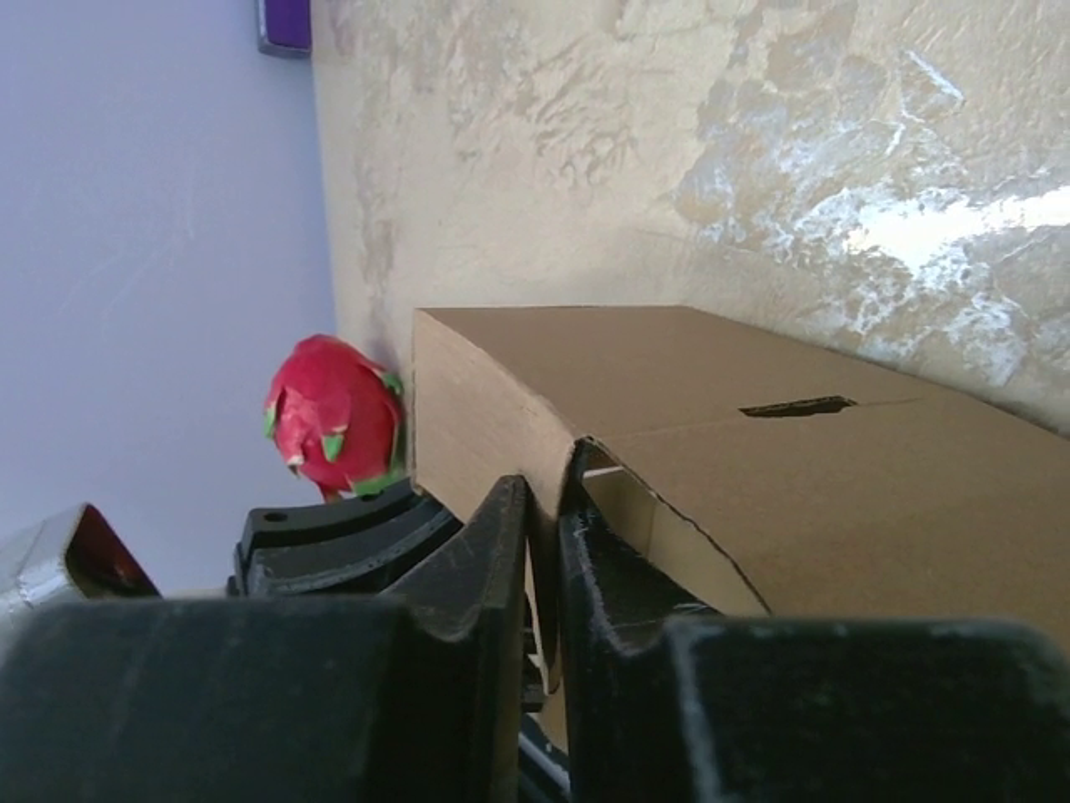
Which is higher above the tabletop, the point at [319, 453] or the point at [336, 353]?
the point at [319, 453]

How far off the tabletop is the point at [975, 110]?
~0 mm

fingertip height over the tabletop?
~97 mm

